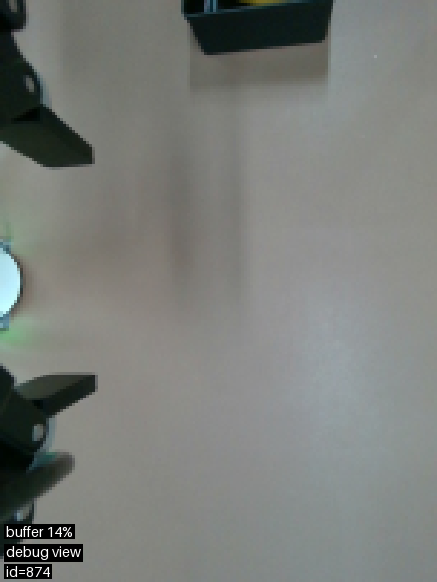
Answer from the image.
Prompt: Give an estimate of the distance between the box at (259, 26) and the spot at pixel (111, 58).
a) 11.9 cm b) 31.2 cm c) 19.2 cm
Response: b)

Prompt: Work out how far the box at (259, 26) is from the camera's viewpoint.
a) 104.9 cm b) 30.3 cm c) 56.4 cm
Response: c)

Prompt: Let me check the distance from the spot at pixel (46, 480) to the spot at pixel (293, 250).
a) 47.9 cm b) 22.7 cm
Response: a)

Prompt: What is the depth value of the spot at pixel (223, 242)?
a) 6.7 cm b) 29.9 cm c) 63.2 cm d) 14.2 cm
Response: c)

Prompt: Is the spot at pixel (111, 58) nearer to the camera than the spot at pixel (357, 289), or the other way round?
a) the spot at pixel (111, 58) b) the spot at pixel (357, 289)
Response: b)

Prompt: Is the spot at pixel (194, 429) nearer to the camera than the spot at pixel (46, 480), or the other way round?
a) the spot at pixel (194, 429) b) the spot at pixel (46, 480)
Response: b)

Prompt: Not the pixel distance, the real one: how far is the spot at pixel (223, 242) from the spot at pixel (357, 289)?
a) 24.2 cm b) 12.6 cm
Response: a)

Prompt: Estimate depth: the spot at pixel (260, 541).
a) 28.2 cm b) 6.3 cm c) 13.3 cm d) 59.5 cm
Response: d)

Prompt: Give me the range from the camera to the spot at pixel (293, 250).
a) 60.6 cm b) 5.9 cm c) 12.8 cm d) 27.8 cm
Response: a)

